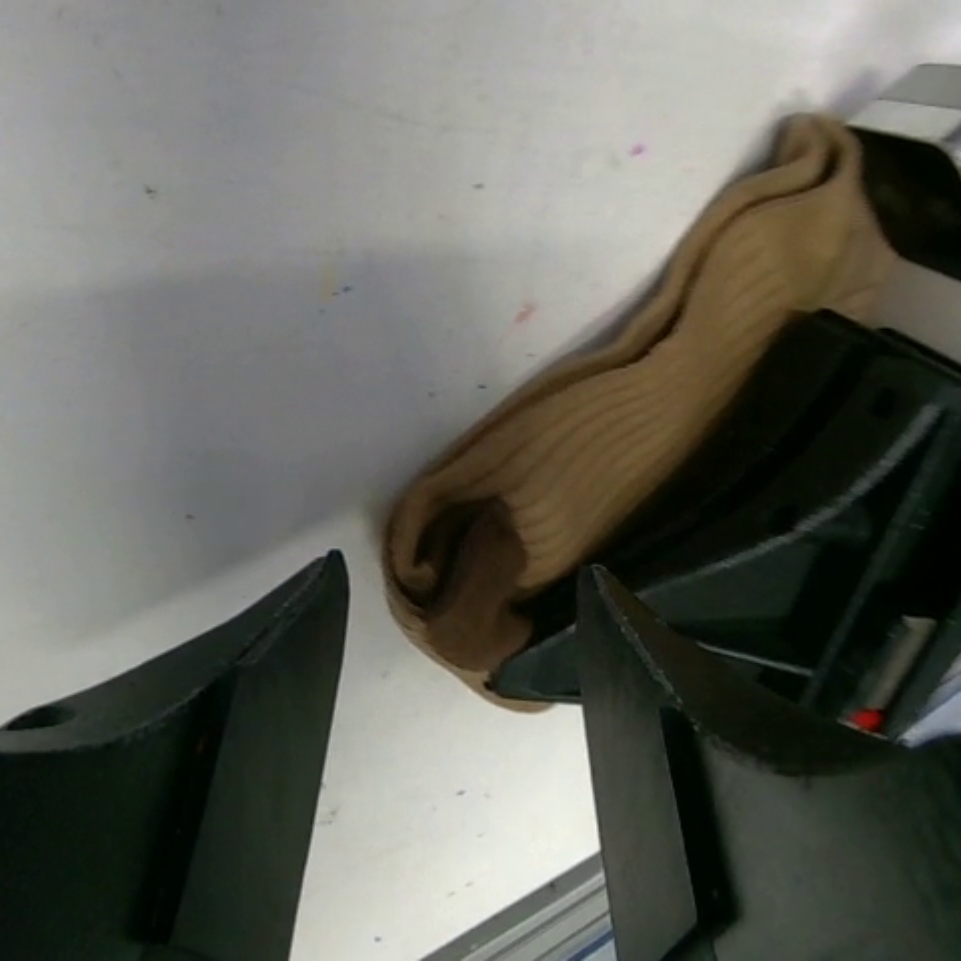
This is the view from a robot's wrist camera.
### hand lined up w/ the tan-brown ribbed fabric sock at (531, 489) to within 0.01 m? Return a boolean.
False

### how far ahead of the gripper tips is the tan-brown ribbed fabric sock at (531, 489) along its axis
0.034 m

